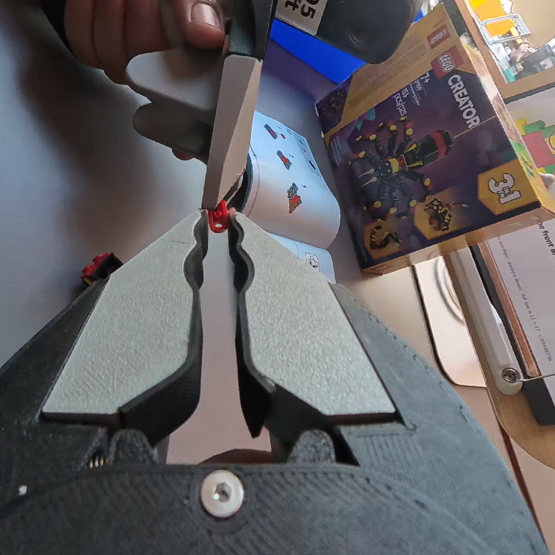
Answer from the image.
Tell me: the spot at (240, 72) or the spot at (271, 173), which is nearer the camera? The spot at (240, 72).
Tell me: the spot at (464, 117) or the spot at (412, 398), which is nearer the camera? The spot at (412, 398).
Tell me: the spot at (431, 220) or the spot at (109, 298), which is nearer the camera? The spot at (109, 298).
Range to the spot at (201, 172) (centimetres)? 25 centimetres.
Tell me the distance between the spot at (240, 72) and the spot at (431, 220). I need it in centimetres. 23 centimetres.
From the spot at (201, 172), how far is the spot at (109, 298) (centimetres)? 19 centimetres.
